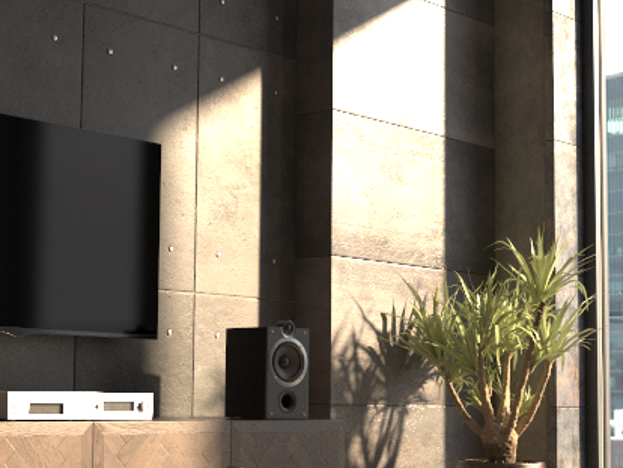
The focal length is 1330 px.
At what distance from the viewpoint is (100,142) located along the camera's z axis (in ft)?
15.3

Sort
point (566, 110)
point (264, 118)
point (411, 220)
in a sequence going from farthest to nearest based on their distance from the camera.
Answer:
point (566, 110) > point (411, 220) > point (264, 118)

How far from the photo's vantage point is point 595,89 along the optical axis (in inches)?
250

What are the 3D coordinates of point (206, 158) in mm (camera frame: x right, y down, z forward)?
(-410, -294, 5183)

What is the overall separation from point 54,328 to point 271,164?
138cm

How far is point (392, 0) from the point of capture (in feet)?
19.2

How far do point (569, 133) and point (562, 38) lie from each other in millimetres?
438

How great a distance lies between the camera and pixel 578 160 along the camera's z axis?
6.31 m

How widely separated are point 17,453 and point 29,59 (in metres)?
1.48

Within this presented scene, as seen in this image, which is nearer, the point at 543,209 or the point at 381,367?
the point at 381,367

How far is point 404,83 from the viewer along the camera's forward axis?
5872 millimetres

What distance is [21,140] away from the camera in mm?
4391

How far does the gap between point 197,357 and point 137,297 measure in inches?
17.8

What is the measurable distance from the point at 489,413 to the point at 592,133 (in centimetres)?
156

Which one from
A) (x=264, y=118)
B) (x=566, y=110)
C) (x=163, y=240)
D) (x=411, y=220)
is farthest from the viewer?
(x=566, y=110)

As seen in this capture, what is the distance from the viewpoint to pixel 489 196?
633 centimetres

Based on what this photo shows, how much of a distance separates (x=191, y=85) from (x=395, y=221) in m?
1.15

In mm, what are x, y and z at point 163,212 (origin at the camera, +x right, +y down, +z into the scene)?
(-559, -79, 4980)

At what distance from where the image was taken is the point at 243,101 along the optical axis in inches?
211

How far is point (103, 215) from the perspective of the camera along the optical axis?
4.64 m

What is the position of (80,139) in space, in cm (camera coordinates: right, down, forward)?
(-81, -33, 459)

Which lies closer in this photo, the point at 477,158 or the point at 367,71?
the point at 367,71
